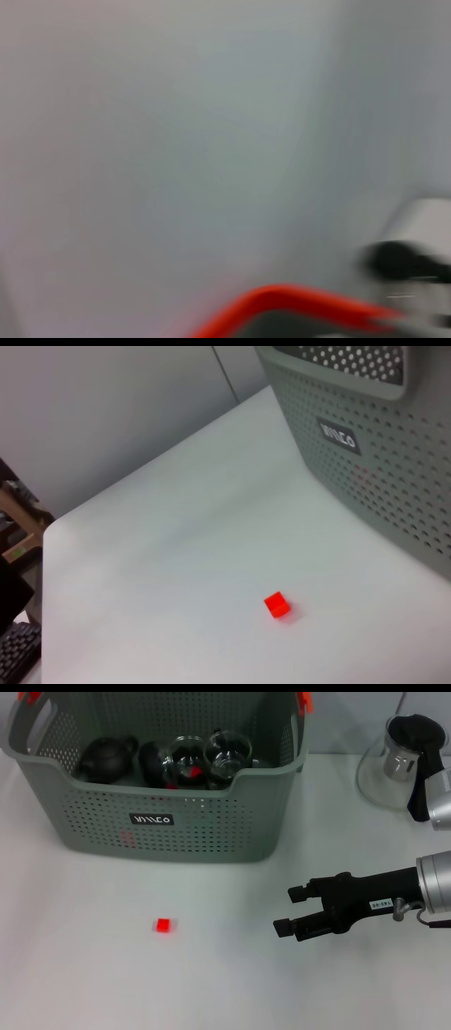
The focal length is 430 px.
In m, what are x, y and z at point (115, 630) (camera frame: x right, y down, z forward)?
(-0.113, 0.112, 0.426)

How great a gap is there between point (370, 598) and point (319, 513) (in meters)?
0.119

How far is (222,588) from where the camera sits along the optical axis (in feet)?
1.316

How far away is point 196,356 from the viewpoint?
27.50 inches

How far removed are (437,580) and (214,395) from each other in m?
0.530

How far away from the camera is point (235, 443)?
0.621 m

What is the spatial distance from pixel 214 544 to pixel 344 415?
218 millimetres

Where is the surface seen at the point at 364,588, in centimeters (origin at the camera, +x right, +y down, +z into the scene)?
(10.3, 5.5, 32.8)

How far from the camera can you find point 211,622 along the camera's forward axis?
1.229 feet

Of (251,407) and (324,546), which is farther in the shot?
(251,407)

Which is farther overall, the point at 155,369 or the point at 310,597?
the point at 155,369

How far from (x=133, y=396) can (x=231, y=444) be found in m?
0.196

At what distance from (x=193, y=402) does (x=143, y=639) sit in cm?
45.7

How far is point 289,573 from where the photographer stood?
376 millimetres

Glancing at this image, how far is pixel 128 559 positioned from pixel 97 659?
137mm

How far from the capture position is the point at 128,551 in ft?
1.740

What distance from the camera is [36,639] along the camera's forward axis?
2.611 feet

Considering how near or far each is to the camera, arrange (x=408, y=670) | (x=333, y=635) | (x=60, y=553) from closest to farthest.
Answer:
(x=408, y=670) → (x=333, y=635) → (x=60, y=553)

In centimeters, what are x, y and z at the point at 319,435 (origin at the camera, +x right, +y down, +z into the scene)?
(7.4, -6.8, 35.4)

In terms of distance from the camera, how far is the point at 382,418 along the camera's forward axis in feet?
0.803

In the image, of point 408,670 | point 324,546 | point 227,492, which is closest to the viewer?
point 408,670

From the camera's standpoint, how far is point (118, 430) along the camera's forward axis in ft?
2.352

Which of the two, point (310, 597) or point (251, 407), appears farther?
point (251, 407)
